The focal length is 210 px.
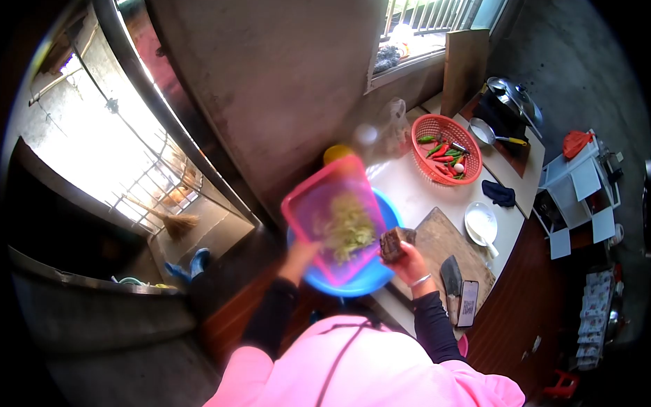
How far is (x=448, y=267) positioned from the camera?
595mm

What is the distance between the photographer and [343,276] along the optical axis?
597 millimetres

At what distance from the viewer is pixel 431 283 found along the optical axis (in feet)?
1.35

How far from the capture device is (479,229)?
672mm

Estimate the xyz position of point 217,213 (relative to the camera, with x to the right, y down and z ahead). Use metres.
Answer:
(-0.919, 0.081, 1.659)

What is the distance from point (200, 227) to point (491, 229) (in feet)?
7.30

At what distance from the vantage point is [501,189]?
73.9cm

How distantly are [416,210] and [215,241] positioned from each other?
133.7 centimetres

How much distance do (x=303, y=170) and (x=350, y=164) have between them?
0.17 meters

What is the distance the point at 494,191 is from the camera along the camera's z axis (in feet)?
2.44

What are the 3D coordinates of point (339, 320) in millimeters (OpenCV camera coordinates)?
(31, 270, 443)

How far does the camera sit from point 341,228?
1.956 feet

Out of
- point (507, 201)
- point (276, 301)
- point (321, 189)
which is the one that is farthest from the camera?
point (507, 201)

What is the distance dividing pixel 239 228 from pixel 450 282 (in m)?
1.31

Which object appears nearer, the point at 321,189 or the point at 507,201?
the point at 321,189

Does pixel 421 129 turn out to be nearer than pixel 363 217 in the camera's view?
No

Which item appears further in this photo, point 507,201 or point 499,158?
point 499,158

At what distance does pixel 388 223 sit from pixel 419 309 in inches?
10.94

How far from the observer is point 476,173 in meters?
0.69

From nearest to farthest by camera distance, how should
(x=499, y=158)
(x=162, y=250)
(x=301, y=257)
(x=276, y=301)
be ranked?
(x=276, y=301) < (x=301, y=257) < (x=499, y=158) < (x=162, y=250)

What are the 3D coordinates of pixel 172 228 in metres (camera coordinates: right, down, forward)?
(-1.356, 0.213, 1.531)

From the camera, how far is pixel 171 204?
1637 millimetres

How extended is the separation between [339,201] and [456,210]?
505 mm
